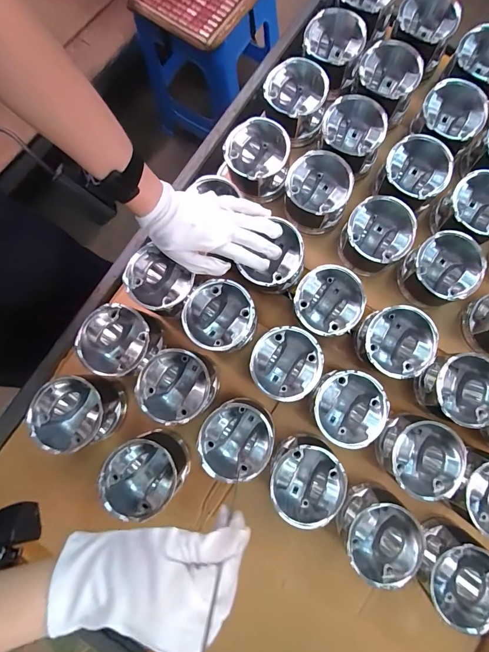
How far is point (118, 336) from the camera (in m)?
0.45
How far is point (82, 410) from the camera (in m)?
0.43
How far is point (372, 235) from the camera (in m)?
0.46
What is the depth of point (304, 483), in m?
0.42
